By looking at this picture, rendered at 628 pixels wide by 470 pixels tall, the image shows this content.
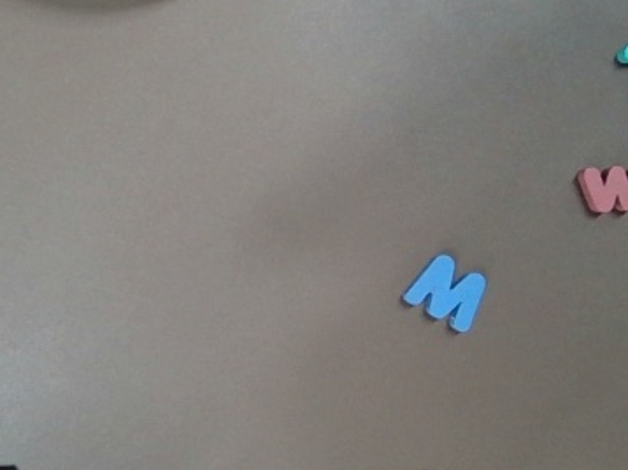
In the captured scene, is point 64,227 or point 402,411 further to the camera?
point 402,411

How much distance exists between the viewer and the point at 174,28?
349 millimetres

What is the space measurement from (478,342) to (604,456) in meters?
0.098

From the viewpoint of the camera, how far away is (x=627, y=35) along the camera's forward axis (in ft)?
1.231

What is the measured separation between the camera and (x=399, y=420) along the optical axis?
1.221ft

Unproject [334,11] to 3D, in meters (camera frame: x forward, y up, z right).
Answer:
(0.358, 0.116, 0.010)

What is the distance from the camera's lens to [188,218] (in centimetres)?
35.5

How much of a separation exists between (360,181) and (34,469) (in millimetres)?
233

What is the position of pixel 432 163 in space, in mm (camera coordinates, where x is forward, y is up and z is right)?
(367, 38, 62)

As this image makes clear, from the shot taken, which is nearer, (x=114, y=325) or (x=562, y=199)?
(x=114, y=325)

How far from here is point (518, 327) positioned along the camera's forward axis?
0.377m

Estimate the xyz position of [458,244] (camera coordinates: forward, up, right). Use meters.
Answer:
(0.371, -0.005, 0.077)

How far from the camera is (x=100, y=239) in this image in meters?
0.350

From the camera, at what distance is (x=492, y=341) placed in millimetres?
375

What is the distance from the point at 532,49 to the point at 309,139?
128 millimetres

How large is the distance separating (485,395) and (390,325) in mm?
66

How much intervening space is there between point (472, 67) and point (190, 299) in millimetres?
193

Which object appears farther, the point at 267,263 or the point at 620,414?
the point at 620,414

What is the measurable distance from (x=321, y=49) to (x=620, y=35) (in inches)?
6.30

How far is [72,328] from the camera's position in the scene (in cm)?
35.1

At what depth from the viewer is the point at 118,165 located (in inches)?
13.75
